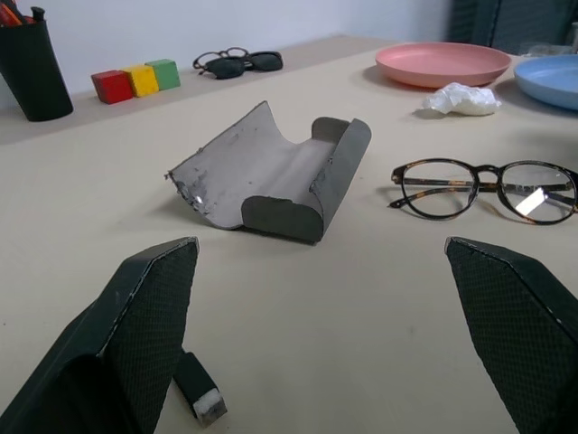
Tell me if the point at (420, 183) is farther away than the point at (305, 391). -> Yes.
Where along the depth axis is the point at (112, 310), counting from the camera, in m? -> From where the picture was taken, the point at (112, 310) is about 0.062 metres away.
Tell me the distance between the point at (334, 231) and the point at (239, 212). Give it in m. -> Going straight from the point at (334, 231) to the point at (239, 212) covers 0.072 metres.
